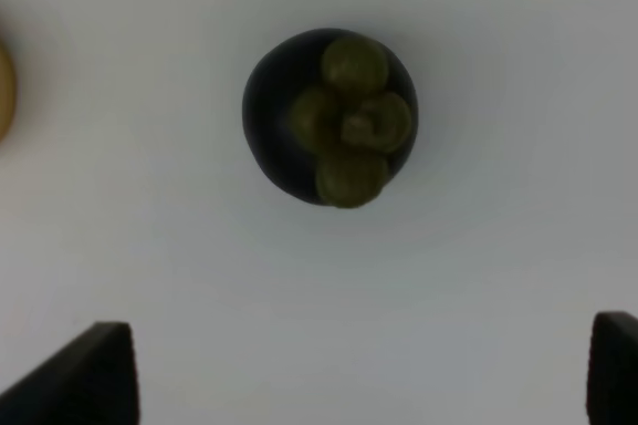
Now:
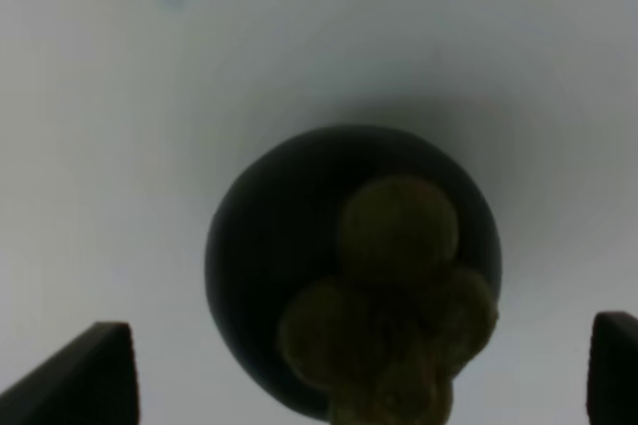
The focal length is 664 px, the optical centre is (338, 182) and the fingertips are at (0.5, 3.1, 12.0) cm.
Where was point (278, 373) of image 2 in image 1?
[280, 154]
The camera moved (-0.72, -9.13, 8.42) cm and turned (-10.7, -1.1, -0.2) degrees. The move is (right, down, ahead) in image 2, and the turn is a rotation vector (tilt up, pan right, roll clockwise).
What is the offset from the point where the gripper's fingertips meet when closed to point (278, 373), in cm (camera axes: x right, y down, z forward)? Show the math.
Match in image 1: (280, 154)
Lens distortion: small
With the camera's turn undone = (280, 154) rotated by (10.7, 1.1, 0.2) degrees = (292, 27)
Disparity in y = 27 − 373 = -346 px
Pixels from centre = 27 − 182 = -155 px
Depth = (focal length × move down − pixels from centre × move ahead) ÷ disparity = (664 × (-9.13) − (-155) × 8.42) ÷ (-346) = (-6062.32 − (-1305.1)) ÷ (-346) = -4757.22 ÷ (-346) = 13.7 cm
Right of the camera = (x − centre x) × depth ÷ focal length = (278 − 338) × 13.7 ÷ 664 = -1.2 cm
Down from the camera = (y − centre y) × depth ÷ focal length = (373 − 182) × 13.7 ÷ 664 = 3.9 cm
From the fingertips = (right, down, depth) − fingertips = (-1.2, 3.9, 13.7) − (0.5, 3.1, 12.0) = (-1.7, 0.8, 1.7) cm
Would the fingertips close on that exact spot? maybe
